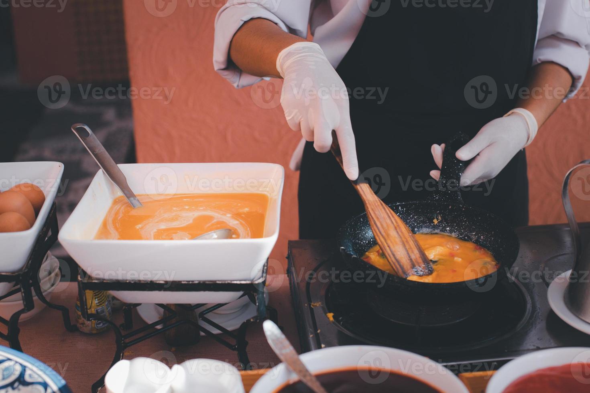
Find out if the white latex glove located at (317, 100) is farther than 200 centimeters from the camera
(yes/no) No.
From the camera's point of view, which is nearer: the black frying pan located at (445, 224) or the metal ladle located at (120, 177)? The metal ladle.
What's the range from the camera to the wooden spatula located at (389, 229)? Around 100.2 centimeters.
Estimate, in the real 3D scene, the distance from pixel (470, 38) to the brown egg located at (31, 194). Around 72.9 centimeters.
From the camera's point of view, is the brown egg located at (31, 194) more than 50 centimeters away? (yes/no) Yes.
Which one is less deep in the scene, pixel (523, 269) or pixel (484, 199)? Pixel (523, 269).
